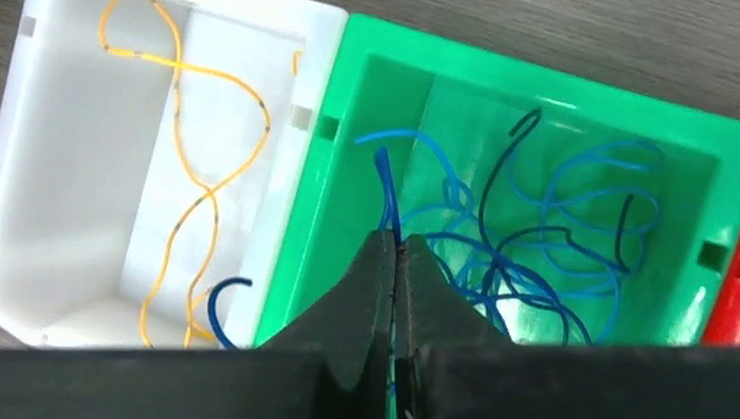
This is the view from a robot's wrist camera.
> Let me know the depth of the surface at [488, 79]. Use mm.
171 millimeters
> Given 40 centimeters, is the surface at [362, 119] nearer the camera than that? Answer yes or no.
yes
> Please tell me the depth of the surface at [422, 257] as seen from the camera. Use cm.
12.2 centimeters
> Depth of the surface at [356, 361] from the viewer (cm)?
7.4 centimeters
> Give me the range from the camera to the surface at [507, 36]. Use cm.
24.4 centimeters
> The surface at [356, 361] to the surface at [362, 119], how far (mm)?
128 millimeters
